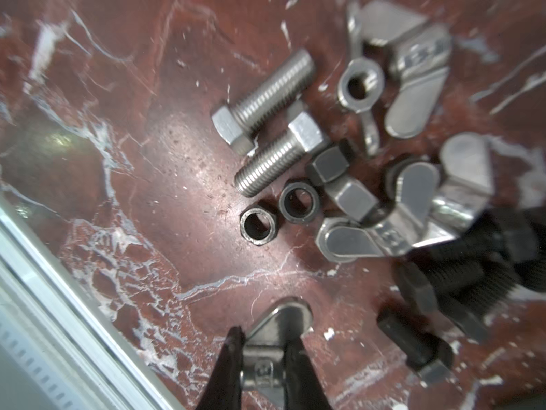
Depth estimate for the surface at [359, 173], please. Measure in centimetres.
12.1 centimetres
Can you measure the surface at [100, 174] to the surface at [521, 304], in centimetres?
25.3 centimetres
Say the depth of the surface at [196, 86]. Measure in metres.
0.124 metres
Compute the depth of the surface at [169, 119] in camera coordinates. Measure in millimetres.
131 millimetres
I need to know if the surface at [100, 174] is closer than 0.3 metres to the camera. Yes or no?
yes
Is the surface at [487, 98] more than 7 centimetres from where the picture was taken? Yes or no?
yes
